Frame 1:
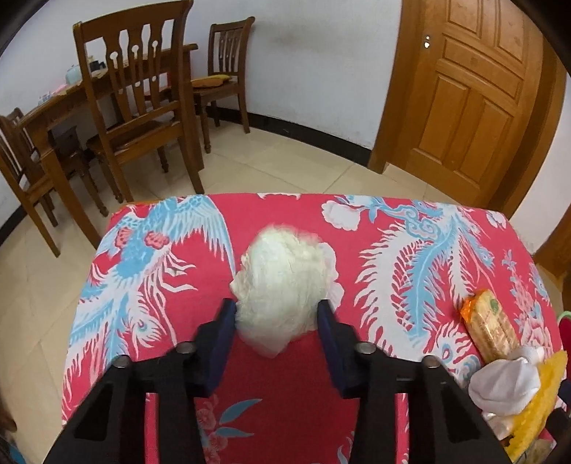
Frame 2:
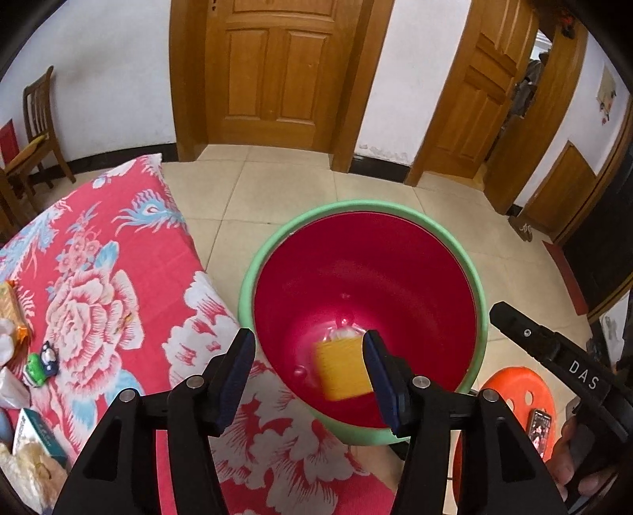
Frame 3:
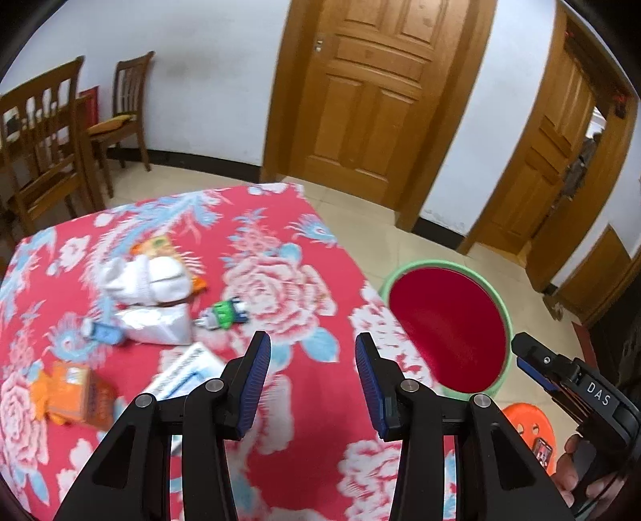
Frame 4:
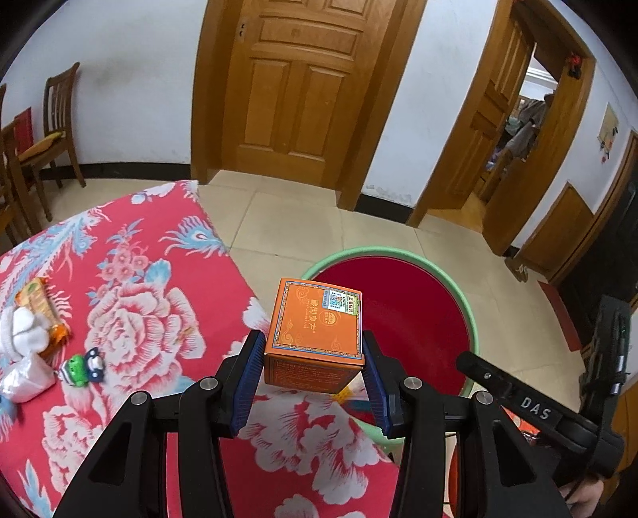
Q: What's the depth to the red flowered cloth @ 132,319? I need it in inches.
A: About 6.6 in.
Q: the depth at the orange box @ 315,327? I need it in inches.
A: It's 4.3 in away.
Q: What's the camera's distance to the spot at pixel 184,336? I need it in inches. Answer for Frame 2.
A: Roughly 5.5 in.
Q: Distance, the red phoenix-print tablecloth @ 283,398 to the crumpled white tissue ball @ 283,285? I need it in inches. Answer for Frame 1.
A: Around 2.7 in, point to point.
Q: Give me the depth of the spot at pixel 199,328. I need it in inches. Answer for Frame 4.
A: The camera is 7.1 in from the spot at pixel 199,328.
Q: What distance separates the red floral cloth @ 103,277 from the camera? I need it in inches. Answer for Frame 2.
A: The depth is 5.9 in.
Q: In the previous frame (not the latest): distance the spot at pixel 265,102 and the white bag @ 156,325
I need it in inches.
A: Best guess: 53.3 in.
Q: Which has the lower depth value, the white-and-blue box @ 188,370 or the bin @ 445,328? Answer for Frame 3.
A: The white-and-blue box is closest.
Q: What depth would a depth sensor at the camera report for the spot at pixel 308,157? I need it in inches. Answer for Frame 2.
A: Maybe 52.4 in.
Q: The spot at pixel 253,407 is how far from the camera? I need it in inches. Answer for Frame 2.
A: 4.8 in.
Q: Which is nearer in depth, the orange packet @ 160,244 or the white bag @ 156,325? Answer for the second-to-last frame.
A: Closer: the white bag
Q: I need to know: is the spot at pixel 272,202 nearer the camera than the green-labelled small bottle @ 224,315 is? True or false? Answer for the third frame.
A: False.
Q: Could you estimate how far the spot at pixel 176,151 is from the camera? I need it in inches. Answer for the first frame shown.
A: It's about 54.8 in away.
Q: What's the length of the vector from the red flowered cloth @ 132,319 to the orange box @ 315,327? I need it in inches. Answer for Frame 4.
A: Around 6.6 in, point to point.
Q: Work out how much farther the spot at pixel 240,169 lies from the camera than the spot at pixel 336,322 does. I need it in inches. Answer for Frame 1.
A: Around 45.3 in deeper.
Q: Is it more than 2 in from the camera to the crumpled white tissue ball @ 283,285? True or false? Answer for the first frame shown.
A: True.
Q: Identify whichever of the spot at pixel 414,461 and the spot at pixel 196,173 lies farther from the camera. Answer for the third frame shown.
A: Probably the spot at pixel 196,173.
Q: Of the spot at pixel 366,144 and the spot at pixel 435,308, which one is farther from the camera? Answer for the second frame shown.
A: It would be the spot at pixel 366,144.
